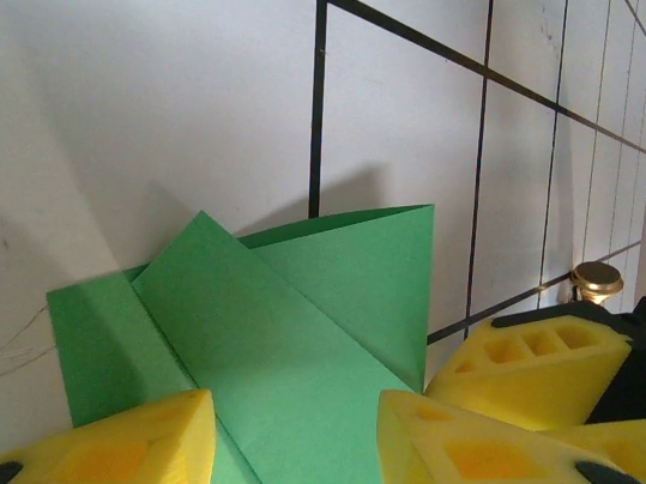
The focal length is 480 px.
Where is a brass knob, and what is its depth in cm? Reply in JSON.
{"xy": [596, 279], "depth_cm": 29.9}
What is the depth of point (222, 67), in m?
0.093
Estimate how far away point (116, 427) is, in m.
0.074
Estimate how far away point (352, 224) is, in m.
0.111
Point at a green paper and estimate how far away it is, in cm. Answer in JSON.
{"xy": [295, 386], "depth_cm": 10.4}
